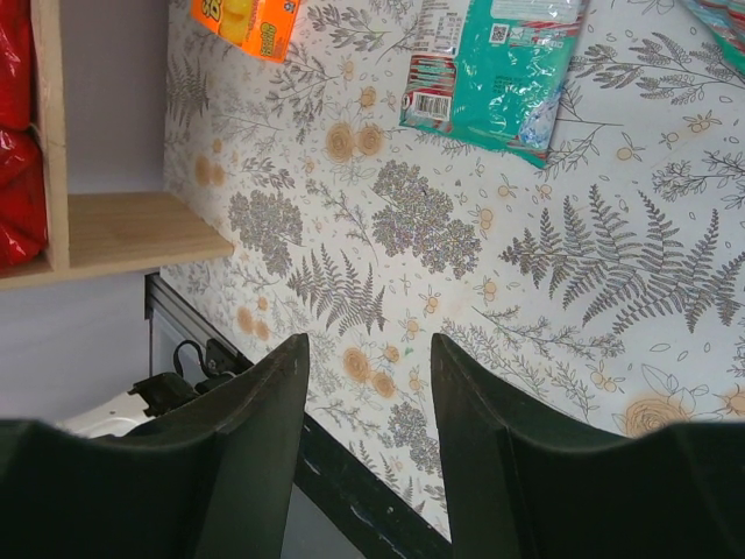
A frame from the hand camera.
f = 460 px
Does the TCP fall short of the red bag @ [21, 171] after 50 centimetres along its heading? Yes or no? no
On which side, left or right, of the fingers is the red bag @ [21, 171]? Should be left.
